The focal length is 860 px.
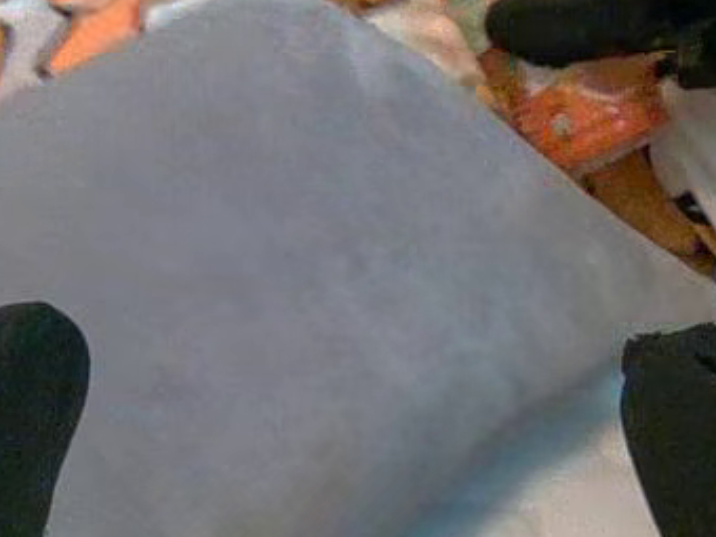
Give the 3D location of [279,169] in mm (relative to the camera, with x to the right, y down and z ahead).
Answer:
(-24, -29, 259)

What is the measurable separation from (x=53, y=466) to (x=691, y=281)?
26.0cm

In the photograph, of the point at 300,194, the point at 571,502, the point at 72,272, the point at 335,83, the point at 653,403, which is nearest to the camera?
the point at 653,403

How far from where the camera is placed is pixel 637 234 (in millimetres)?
305

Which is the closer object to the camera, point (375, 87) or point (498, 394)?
point (498, 394)

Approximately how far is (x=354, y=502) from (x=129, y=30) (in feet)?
1.068

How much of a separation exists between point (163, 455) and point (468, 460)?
9.5 cm

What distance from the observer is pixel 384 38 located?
31.0cm

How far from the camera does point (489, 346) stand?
258mm

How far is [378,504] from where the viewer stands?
23.3 cm

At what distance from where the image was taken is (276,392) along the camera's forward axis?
224 millimetres

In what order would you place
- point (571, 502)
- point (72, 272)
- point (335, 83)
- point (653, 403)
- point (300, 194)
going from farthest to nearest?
1. point (571, 502)
2. point (335, 83)
3. point (300, 194)
4. point (72, 272)
5. point (653, 403)

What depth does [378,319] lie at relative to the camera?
0.244 metres

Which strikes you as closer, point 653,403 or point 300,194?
point 653,403

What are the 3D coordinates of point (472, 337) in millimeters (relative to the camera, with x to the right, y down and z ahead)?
(33, 21, 256)

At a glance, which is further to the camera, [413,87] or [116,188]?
[413,87]

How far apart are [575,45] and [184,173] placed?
0.150 metres

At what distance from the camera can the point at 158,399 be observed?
0.214m

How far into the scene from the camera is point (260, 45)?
28.5cm

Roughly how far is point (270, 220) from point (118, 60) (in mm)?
86

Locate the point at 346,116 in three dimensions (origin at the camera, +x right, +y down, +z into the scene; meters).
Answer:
(-0.004, -0.048, 0.277)

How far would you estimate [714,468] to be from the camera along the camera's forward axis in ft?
0.279

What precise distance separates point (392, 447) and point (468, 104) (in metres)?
0.130
